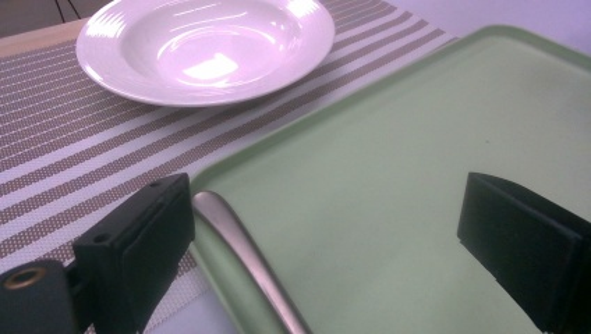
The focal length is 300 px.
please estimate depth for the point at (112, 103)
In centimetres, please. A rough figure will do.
About 24 centimetres.
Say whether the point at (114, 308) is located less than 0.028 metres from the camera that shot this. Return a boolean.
False
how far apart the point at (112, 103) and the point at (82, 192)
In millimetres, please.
About 88 millimetres.
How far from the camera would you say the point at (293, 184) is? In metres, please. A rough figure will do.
About 0.19 metres.
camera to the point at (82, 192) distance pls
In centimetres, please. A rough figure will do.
About 19 centimetres.
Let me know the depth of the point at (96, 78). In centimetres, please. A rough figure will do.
About 21 centimetres.
